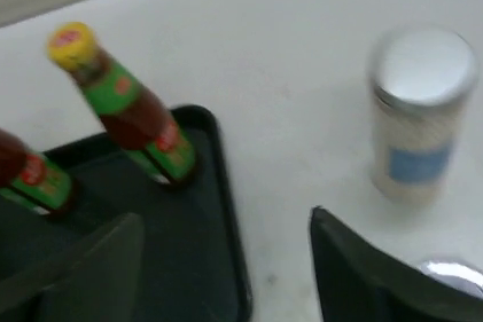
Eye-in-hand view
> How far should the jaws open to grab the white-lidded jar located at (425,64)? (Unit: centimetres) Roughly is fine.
Around 5 cm.
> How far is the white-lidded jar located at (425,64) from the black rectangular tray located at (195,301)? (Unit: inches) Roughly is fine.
Around 10 in.
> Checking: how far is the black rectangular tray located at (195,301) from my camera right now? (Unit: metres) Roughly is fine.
Around 0.38 m.
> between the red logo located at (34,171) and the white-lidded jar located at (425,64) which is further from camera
The red logo.
